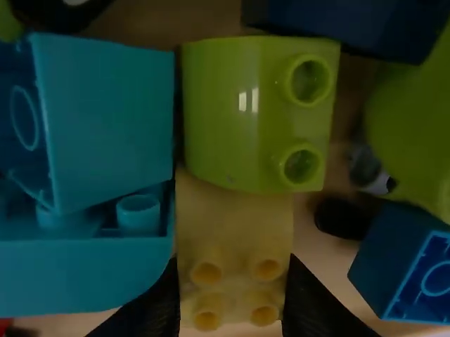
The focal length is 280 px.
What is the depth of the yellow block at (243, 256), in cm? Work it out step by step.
Physical size ≈ 3.0 cm
Edge pixels: (177, 256), (289, 256)
Apparent size = 289 - 177 = 112 px
Distance from the camera = focal length * physical size / apparent size = 280 * 3.0 / 112 = 7.5 cm
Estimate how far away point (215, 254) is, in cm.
7.2
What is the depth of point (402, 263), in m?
0.08
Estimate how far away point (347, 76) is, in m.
0.08
